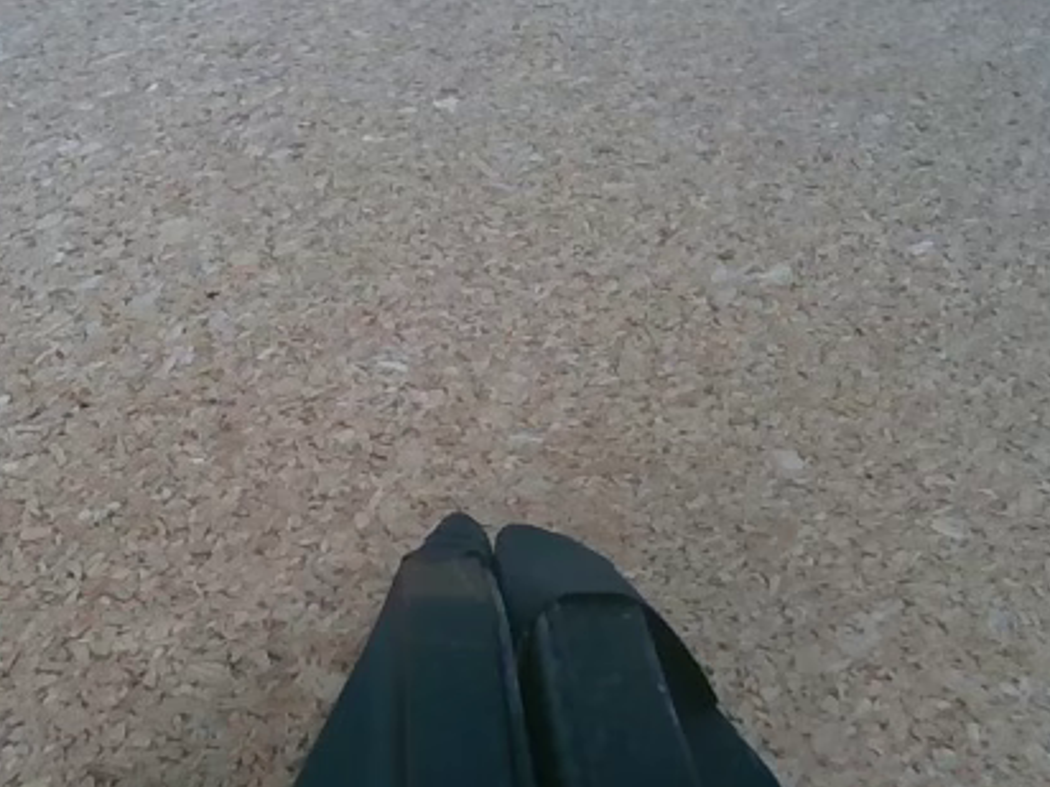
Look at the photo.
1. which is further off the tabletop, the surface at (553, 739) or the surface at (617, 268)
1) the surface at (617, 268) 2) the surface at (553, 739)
2)
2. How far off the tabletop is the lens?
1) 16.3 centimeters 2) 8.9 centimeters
2)
